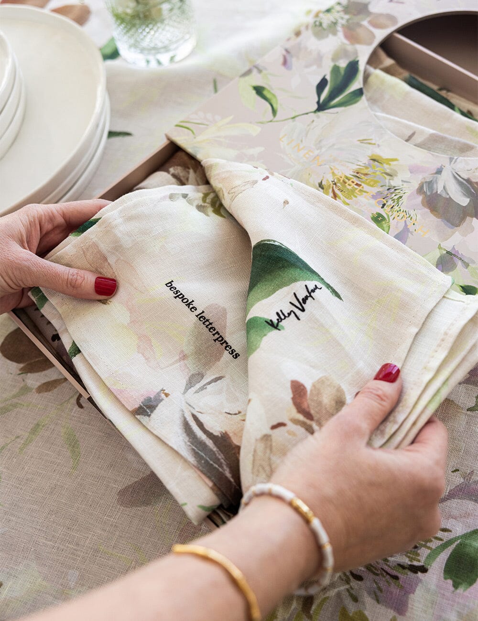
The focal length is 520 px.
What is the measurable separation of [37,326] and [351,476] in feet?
1.16

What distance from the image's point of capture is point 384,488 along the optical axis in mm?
358

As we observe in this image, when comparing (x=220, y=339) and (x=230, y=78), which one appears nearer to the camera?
(x=220, y=339)

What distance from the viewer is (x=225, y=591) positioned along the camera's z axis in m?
0.31

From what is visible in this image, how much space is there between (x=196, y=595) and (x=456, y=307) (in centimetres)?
29

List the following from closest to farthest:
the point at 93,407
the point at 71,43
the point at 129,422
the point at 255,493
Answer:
the point at 255,493
the point at 129,422
the point at 93,407
the point at 71,43

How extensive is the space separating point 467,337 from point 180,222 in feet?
0.90

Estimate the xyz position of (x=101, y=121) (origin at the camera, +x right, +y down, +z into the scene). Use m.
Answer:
(-0.17, -0.23, 0.64)

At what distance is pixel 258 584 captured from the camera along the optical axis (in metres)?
0.31

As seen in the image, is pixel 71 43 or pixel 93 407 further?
pixel 71 43

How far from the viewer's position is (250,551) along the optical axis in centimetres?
32

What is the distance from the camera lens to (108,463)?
1.64 feet

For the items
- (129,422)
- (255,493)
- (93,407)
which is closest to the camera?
(255,493)

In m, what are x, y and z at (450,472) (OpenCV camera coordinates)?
(0.18, 0.14, 0.44)

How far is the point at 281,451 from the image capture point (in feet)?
1.25

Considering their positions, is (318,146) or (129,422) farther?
(318,146)

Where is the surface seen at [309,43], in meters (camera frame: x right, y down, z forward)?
(0.09, -0.33, 0.65)

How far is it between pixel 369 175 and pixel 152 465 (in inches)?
13.9

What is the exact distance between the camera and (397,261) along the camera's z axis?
0.45 metres

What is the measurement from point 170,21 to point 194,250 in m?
0.42

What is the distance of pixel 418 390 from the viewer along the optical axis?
0.40 meters

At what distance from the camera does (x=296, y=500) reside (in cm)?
34

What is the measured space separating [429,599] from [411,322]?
0.22 metres
